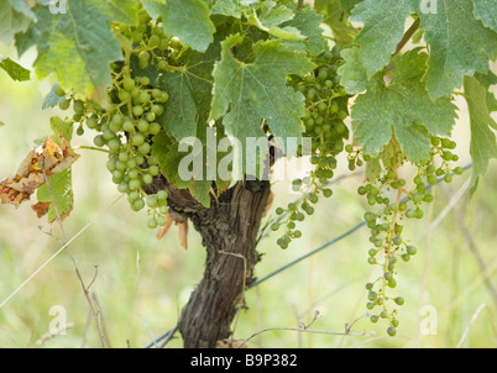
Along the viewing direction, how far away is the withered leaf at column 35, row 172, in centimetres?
About 102.3cm.
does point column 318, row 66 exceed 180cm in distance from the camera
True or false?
False.
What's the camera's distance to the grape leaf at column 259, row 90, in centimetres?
About 90.1cm.
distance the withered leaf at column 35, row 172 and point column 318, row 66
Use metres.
About 0.323m.
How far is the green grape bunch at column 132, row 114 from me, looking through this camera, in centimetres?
About 91.9cm.
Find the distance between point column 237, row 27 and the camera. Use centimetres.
About 93.9cm.
